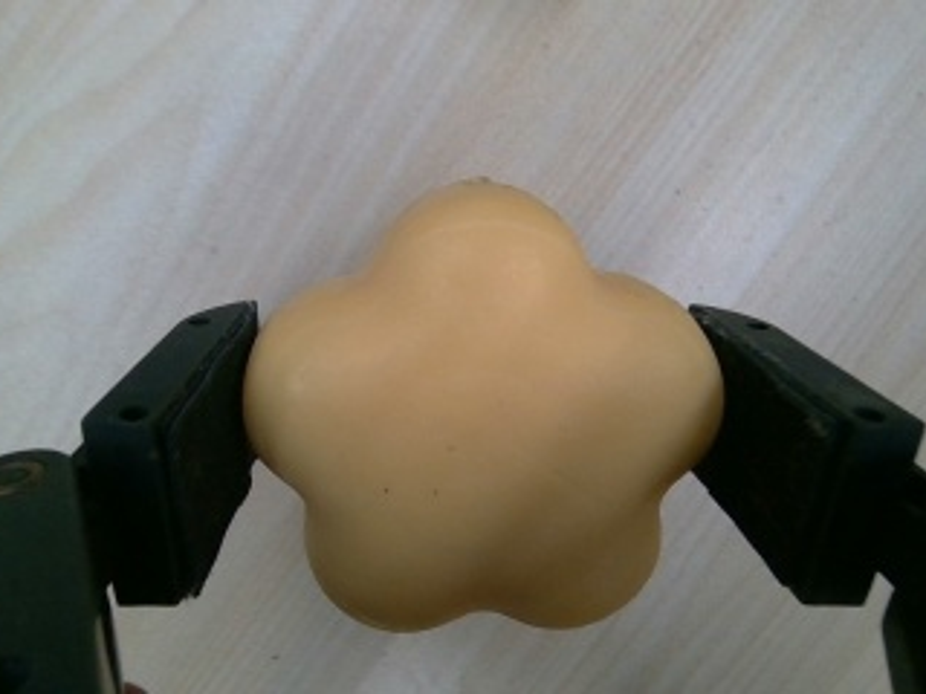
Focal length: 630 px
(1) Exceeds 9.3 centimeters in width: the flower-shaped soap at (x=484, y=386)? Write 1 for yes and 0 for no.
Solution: 0
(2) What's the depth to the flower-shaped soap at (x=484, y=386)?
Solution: roughly 2.7 inches
